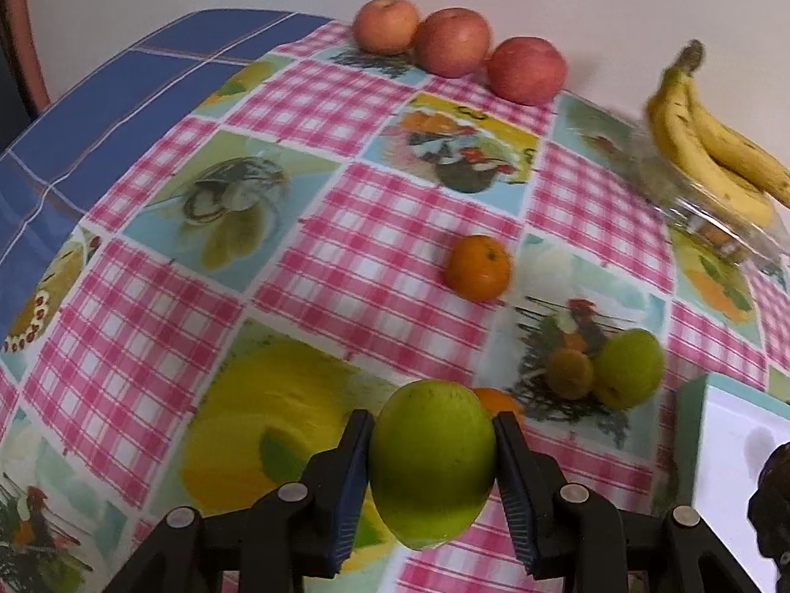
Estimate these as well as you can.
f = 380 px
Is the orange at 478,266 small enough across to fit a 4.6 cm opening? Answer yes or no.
Yes.

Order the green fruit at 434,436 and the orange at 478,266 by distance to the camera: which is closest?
The green fruit.

